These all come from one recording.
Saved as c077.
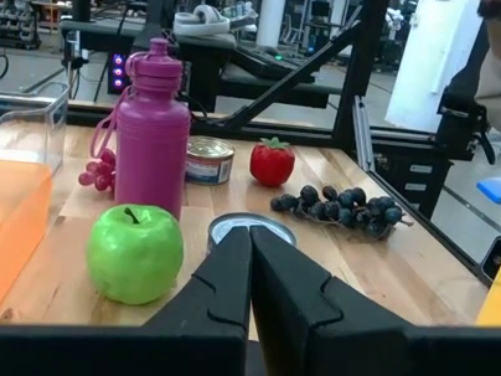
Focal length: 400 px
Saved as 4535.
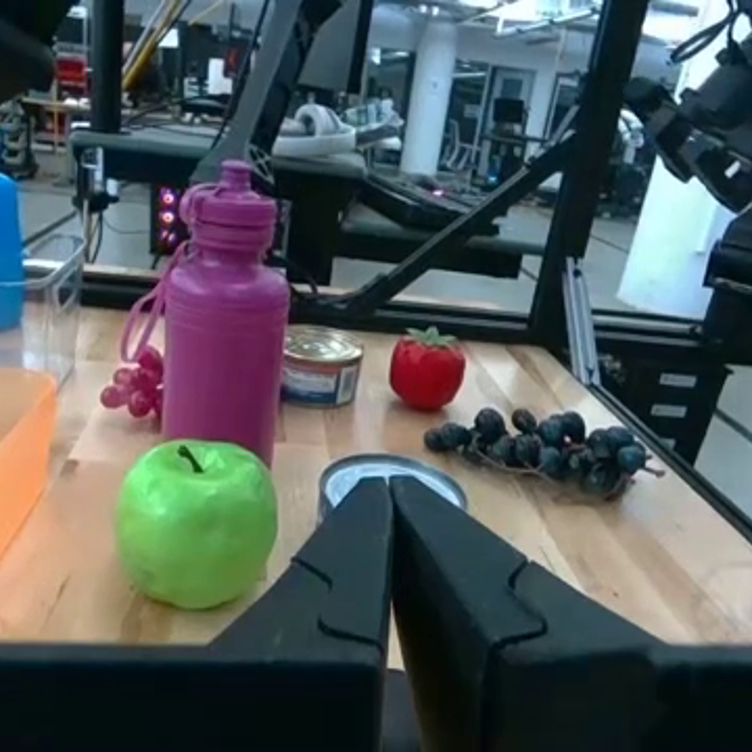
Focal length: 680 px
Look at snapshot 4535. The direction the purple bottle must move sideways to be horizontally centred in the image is right.
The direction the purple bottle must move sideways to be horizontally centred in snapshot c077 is right.
